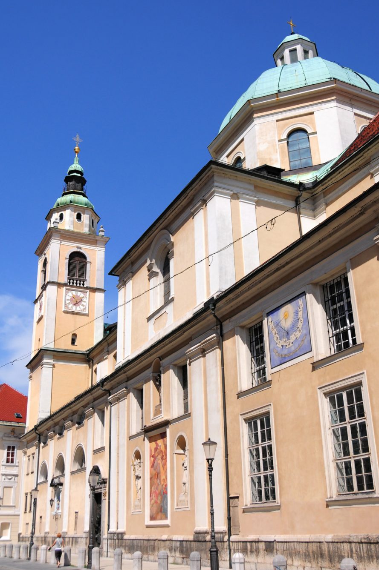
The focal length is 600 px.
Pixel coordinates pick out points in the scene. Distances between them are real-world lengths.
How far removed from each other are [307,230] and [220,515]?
10854 mm

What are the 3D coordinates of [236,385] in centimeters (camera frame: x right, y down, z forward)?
(136, 292, 1729)

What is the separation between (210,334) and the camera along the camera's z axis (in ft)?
62.5

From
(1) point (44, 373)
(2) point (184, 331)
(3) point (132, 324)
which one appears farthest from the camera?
(1) point (44, 373)

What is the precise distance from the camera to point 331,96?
25.3 meters

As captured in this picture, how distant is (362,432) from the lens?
40.7 feet

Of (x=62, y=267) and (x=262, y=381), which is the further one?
(x=62, y=267)

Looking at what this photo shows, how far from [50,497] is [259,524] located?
23544 millimetres

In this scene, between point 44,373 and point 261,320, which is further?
point 44,373

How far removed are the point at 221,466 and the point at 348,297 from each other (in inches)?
260

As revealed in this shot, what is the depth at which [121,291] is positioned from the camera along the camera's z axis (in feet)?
92.5

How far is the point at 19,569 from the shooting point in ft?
64.8

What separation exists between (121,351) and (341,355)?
1541 cm

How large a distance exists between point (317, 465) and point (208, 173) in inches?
443

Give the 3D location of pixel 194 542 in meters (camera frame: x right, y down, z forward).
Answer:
(0.14, 7.75, 17.81)

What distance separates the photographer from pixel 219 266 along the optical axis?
65.3 feet

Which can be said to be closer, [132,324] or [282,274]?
[282,274]

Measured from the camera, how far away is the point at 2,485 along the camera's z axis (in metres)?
49.1

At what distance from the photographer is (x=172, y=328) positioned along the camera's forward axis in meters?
22.3

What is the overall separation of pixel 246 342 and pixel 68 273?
1146 inches

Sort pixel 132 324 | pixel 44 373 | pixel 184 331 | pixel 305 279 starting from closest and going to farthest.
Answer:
pixel 305 279, pixel 184 331, pixel 132 324, pixel 44 373

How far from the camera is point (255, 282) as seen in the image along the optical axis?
659 inches

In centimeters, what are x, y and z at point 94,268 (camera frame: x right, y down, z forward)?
(-724, -126, 4553)
